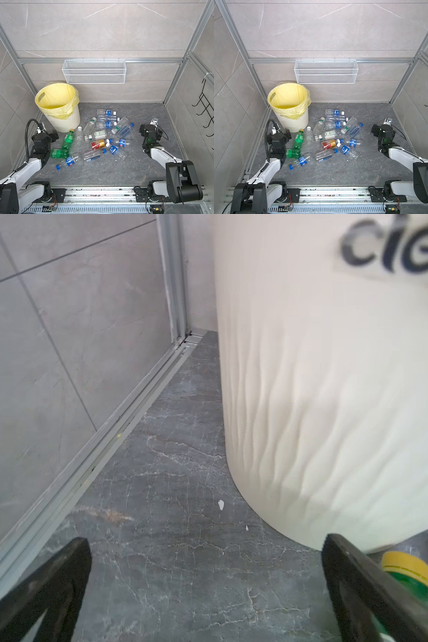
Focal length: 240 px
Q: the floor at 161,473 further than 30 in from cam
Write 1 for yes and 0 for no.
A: 0
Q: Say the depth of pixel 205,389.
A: 15.0 in.
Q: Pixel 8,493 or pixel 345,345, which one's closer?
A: Pixel 345,345.
